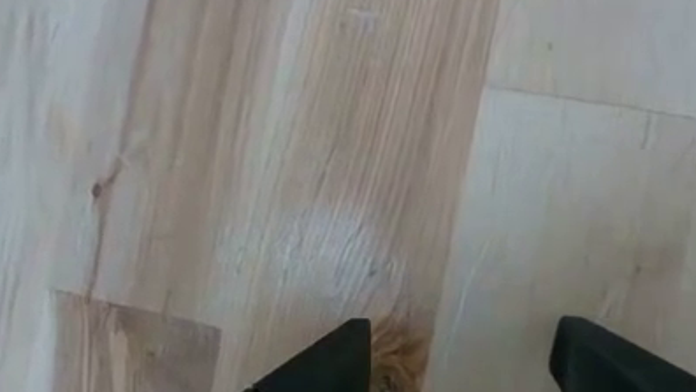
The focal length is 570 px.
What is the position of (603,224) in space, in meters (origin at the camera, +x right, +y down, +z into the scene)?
(0.049, 0.005, 0.105)

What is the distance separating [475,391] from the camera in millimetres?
107

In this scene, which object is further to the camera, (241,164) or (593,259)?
(241,164)

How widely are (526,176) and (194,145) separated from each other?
0.234 ft

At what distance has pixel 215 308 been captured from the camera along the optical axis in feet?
0.405

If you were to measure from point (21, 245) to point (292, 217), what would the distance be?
6.5 cm

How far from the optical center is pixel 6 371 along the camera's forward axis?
13.5 cm

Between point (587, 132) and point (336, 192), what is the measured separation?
0.052 metres

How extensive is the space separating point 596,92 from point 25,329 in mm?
134

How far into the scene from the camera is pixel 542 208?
0.108 meters

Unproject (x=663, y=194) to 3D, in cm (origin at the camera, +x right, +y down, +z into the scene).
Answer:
(6.0, -0.1, 10.3)

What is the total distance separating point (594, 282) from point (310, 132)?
0.065 meters

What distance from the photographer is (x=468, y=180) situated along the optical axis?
0.113 meters

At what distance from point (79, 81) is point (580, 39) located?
11.0 cm

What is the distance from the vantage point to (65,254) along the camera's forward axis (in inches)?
5.30

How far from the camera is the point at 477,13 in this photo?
11.7 cm

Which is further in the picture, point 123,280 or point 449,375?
point 123,280

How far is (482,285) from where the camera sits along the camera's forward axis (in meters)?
0.110

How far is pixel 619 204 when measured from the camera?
0.343ft

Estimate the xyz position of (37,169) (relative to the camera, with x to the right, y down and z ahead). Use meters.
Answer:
(-0.070, -0.006, 0.139)

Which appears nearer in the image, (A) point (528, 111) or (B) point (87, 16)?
(A) point (528, 111)
